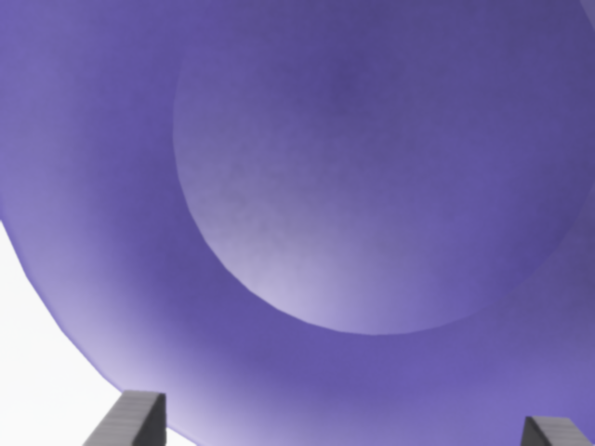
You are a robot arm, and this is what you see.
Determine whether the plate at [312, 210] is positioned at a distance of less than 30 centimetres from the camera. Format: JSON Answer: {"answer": true}
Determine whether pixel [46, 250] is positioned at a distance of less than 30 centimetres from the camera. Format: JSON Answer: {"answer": true}
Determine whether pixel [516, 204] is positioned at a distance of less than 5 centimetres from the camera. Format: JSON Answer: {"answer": false}
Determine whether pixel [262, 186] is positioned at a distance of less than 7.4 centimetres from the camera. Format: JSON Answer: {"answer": false}
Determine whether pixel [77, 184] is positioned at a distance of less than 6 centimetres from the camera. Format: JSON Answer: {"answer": false}
